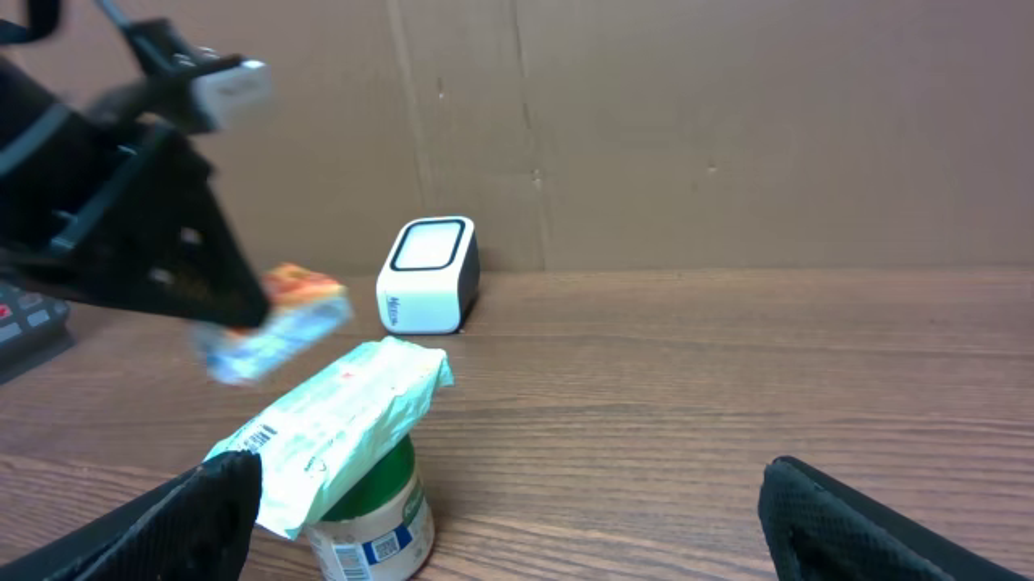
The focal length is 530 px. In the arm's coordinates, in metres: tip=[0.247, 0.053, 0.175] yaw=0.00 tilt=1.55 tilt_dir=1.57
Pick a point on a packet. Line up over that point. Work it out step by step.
Packet: pixel (335, 425)
Going straight down, the gripper lands: below the picture
Offset right in the picture ≈ -0.096 m
Offset up in the picture ≈ 0.125 m
Picture right, in the arm's axes = (cos(yaw), sin(yaw)) = (cos(0.00), sin(0.00)) = (1.000, 0.000)
Picture up, in the arm's axes = (-sin(yaw), cos(yaw)) = (0.000, 1.000)
Move = offset right * picture right + offset up * picture up = -0.096 * (1.000, 0.000) + 0.125 * (0.000, 1.000) = (-0.096, 0.125) m
New position = tip + move = (0.247, 0.053) + (-0.096, 0.125) = (0.151, 0.178) m
Distance to move = sqrt((-0.096)^2 + 0.125^2) = 0.158 m
Lined up to begin with (within 0.02 m)? 0.158 >= 0.02, so no
